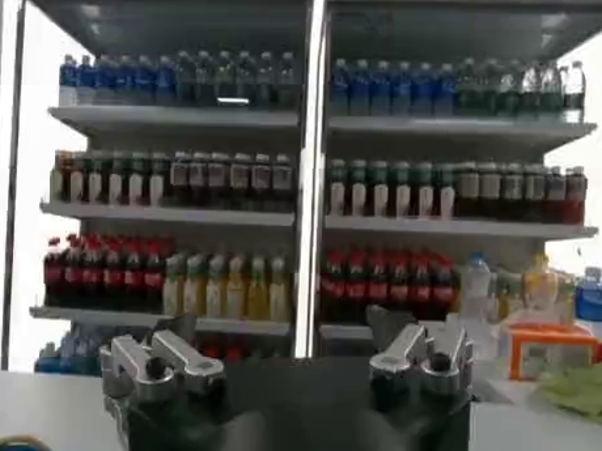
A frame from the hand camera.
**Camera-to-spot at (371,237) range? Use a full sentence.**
The z-distance from the camera to the spot at (371,237) is 1.74 metres.

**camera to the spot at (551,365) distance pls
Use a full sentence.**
Measured from the camera, the spot at (551,365) is 0.82 metres away.

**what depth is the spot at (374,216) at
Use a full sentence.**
Measured from the camera, the spot at (374,216) is 1.47 metres away.

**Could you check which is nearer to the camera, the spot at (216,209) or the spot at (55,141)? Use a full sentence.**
The spot at (216,209) and the spot at (55,141) differ in depth, and the closer of them is the spot at (216,209).

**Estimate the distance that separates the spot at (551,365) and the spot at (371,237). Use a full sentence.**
The actual distance between the spot at (551,365) and the spot at (371,237) is close to 0.97 metres.

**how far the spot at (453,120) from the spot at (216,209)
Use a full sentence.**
A straight line from the spot at (453,120) to the spot at (216,209) would be 0.84 metres long.

